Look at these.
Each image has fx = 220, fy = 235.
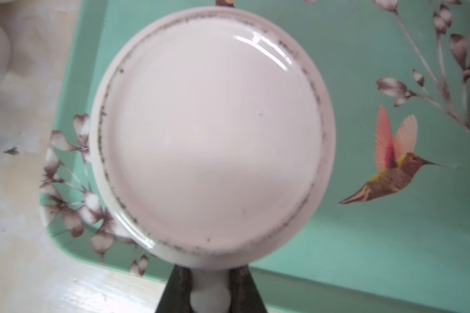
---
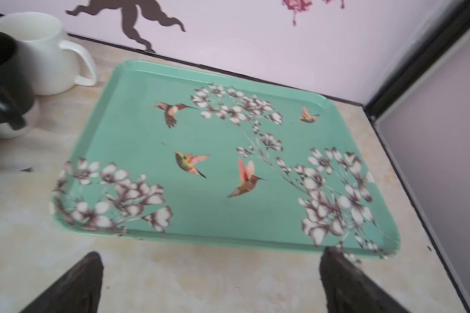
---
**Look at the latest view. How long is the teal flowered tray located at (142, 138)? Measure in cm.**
45.0 cm

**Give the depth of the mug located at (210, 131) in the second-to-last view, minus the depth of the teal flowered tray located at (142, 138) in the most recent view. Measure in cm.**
-26.3 cm

